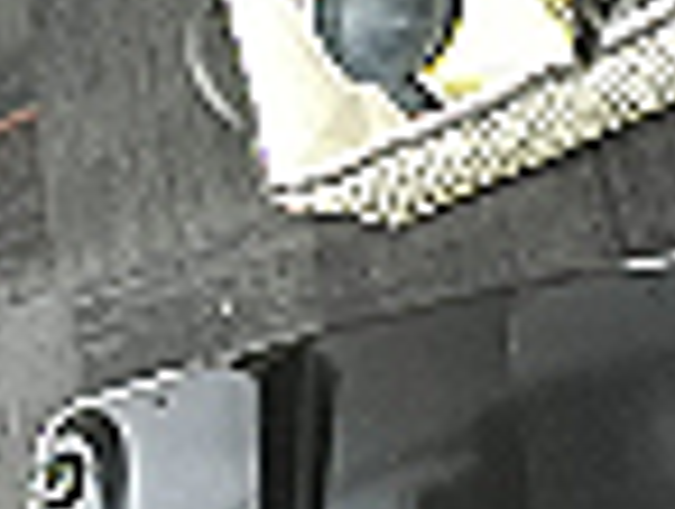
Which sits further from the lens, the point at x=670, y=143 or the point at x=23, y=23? The point at x=23, y=23.
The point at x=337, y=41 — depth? 22.7 in.
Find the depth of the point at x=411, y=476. 20.8 in.
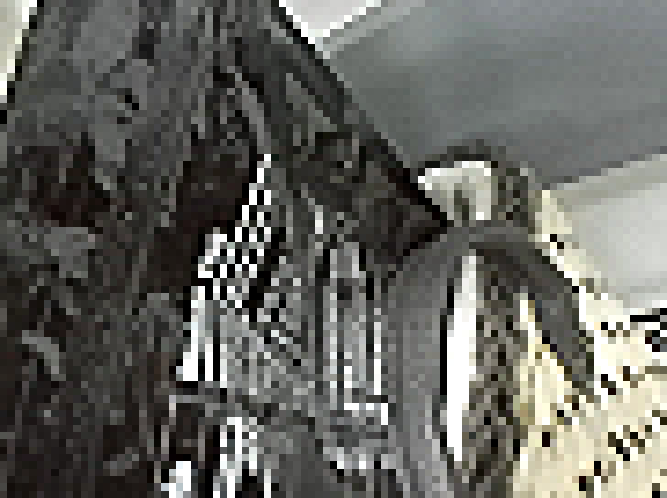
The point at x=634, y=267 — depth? 18.3 in.
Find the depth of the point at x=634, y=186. 16.8 in.
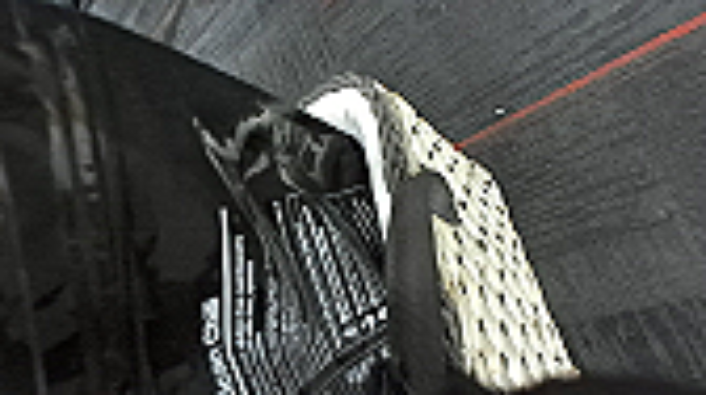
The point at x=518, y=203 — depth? 17.8 in.
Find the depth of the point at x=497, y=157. 18.3 in.
